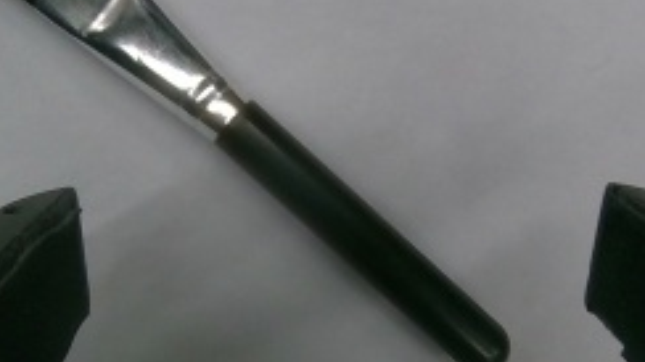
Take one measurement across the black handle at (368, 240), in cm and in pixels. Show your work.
Actual size: about 1.1 cm
Opposite edges: (350, 261), (385, 222)
Size in pixels = sqrt((385 - 350)^2 + (261 - 222)^2) = 52 px
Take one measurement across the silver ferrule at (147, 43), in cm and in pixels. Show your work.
Actual size: about 1.5 cm
Opposite edges: (119, 72), (169, 22)
Size in pixels = sqrt((169 - 119)^2 + (72 - 22)^2) = 71 px
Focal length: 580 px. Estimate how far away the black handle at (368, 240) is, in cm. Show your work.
Distance = focal length * actual size / size in pixels = 580 * 1.1 / 52 = 12.3 cm
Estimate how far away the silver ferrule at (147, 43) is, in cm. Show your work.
Distance = focal length * actual size / size in pixels = 580 * 1.5 / 71 = 12.3 cm
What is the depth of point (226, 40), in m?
0.12
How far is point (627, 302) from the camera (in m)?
0.08
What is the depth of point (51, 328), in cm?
8.0
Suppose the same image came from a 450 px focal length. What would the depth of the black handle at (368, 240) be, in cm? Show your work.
Distance = focal length * actual size / size in pixels = 450 * 1.1 / 52 = 9.5 cm
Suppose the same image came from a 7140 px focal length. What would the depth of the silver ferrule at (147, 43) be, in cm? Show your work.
Distance = focal length * actual size / size in pixels = 7140 * 1.5 / 71 = 150.8 cm
